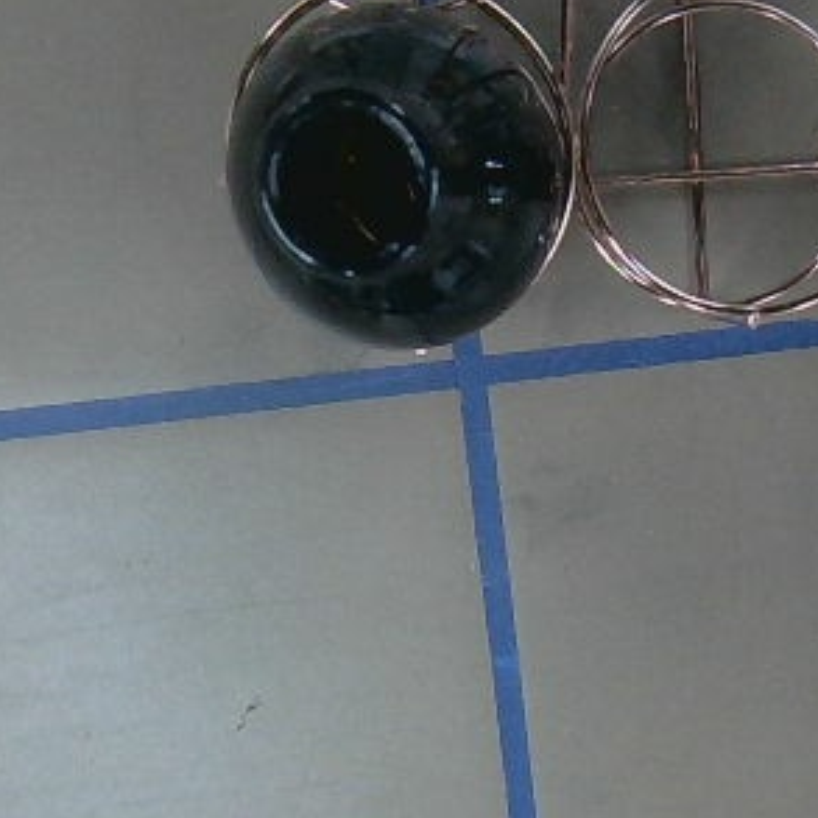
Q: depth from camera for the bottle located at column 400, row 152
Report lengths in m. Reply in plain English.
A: I'd estimate 0.182 m.
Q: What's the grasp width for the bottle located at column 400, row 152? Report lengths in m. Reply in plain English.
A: About 0.074 m, judging by the image.
